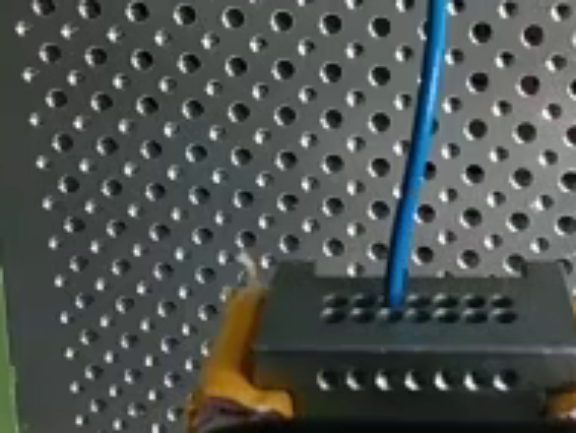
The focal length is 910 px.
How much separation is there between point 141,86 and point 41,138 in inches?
2.19

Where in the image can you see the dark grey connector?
(419, 330)

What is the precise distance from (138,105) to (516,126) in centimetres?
16.1

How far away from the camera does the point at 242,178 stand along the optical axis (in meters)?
0.40

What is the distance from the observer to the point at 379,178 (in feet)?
1.27

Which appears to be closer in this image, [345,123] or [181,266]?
[345,123]

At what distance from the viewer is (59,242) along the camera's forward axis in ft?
1.46

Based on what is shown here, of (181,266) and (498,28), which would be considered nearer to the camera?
(498,28)

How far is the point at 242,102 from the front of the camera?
0.39 metres

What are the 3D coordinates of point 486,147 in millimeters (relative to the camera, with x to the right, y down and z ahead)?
(81, -28, 369)

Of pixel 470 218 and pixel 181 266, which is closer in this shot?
pixel 470 218

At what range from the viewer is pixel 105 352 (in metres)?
0.46

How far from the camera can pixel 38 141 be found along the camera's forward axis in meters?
0.42

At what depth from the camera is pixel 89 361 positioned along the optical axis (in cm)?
46.9

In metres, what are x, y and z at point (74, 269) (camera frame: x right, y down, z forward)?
(-0.099, 0.025, 0.448)

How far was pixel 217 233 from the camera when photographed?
41.9cm

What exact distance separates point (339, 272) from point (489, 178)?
0.08 meters

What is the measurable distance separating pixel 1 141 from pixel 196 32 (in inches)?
4.28
